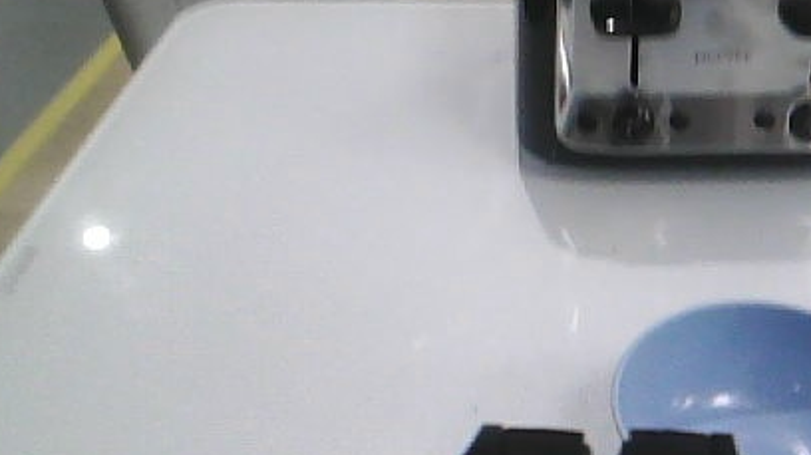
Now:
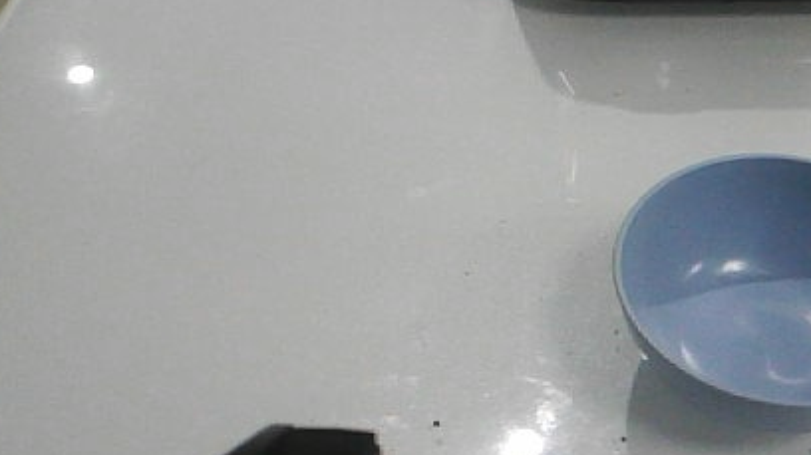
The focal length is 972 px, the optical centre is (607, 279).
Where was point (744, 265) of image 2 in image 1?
[732, 399]
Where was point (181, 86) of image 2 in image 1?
[218, 246]
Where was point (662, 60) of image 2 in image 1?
[657, 221]
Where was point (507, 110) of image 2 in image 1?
[515, 265]
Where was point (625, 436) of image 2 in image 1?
out of view
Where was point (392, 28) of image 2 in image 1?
[411, 195]
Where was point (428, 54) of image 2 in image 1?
[443, 217]
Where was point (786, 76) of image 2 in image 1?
[769, 234]
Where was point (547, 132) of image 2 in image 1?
[551, 284]
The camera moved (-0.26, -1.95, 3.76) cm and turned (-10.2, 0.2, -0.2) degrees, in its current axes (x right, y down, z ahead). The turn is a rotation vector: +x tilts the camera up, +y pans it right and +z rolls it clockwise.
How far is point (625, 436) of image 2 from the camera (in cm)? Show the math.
Same point in image 1: out of view, so can't triangulate
Depth by eye ≈ 40.4 cm
